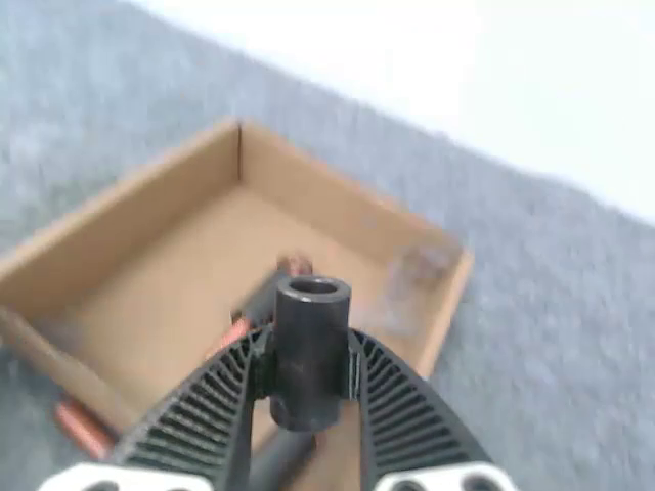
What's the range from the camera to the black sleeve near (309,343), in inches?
It's about 4.3 inches away.

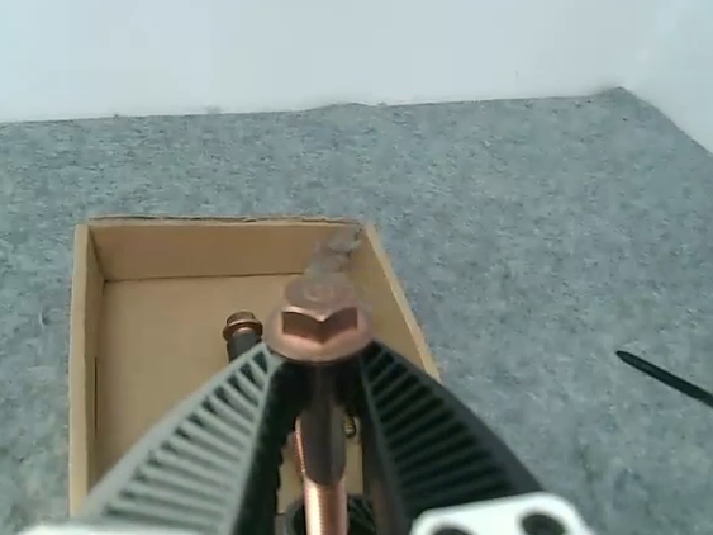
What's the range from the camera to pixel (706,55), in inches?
It's about 24.0 inches away.

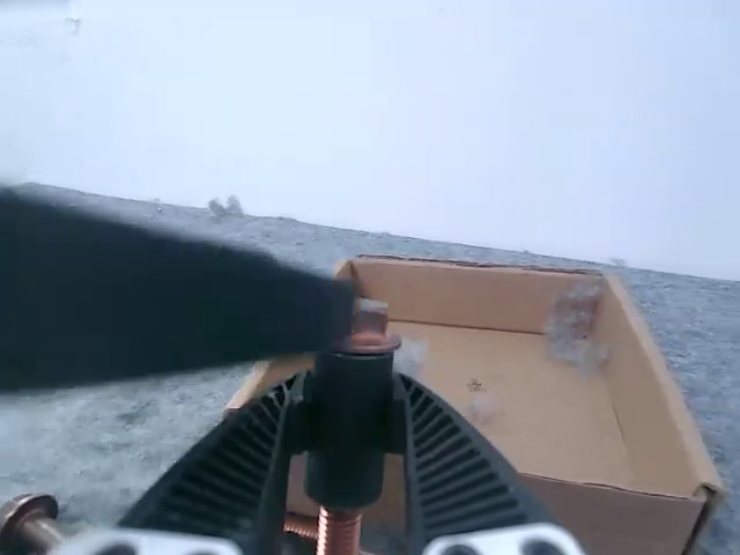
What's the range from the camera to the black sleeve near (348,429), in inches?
It's about 4.5 inches away.

